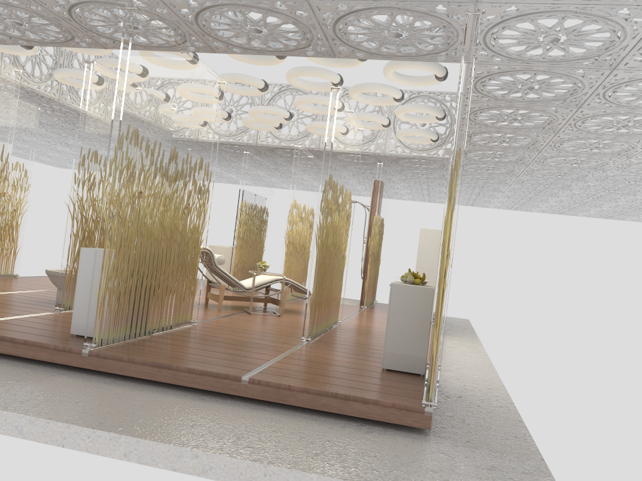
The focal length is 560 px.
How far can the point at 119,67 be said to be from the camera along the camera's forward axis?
418 cm

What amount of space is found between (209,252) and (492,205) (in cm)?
1091

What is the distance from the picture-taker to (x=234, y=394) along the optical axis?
12.4 feet

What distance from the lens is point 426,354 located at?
4.55 meters

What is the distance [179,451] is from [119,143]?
7.72ft

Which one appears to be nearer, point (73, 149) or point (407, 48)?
point (407, 48)

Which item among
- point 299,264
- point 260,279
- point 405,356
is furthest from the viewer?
point 299,264

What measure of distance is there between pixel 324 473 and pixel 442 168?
8852mm

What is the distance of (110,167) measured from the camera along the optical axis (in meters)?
4.15

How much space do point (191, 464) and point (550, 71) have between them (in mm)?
4442

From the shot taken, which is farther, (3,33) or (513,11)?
(3,33)

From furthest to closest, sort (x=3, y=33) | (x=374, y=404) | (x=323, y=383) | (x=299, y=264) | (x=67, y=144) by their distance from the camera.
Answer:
(x=67, y=144), (x=299, y=264), (x=3, y=33), (x=323, y=383), (x=374, y=404)

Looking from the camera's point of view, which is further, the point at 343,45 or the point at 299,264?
the point at 299,264

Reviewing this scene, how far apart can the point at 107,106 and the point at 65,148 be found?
30.9 ft

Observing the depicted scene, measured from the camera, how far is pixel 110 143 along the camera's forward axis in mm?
4168

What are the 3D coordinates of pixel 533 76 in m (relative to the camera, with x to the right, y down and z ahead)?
(2.00, -1.55, 5.23)

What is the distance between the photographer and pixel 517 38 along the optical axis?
4.44m

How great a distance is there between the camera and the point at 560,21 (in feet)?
13.3

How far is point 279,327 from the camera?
21.0 ft

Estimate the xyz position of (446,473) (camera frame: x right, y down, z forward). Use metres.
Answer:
(0.66, 1.23, 2.93)

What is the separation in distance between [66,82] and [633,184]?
32.1ft

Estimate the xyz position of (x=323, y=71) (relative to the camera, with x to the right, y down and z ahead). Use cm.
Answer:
(3, -202, 664)

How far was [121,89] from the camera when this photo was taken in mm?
4229
